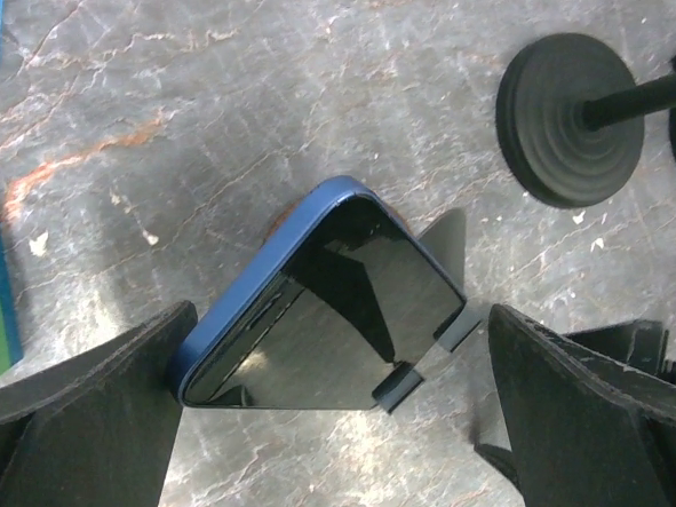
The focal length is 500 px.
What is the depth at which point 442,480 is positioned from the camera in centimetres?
29.5

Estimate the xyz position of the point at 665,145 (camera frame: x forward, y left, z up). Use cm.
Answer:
(35.5, -24.0, 7.9)

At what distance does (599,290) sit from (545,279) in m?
0.048

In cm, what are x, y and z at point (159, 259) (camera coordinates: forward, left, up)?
(24.3, 8.7, -0.3)

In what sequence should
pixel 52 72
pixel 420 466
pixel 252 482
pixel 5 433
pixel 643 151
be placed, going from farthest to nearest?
pixel 643 151 > pixel 420 466 > pixel 252 482 > pixel 52 72 > pixel 5 433

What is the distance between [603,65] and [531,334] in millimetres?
274

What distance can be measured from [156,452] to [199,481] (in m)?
0.151

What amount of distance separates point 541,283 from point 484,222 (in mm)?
59

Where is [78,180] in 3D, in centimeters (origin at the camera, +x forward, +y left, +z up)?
(23.2, 12.0, 3.4)

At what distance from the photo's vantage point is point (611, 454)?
0.079 m

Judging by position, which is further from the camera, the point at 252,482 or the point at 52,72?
the point at 252,482

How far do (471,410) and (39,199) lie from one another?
260 millimetres

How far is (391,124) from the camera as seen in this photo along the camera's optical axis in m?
0.283

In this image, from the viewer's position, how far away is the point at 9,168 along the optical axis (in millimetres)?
223

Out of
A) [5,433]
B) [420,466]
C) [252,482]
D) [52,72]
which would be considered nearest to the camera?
[5,433]

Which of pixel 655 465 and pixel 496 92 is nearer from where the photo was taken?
pixel 655 465

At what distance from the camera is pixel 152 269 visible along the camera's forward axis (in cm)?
24.3

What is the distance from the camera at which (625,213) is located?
13.47 inches

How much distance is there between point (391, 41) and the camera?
11.14 inches

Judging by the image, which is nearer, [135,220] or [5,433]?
[5,433]

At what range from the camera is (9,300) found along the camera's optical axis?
218 mm

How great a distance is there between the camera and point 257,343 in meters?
0.134

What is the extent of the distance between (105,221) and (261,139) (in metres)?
0.086
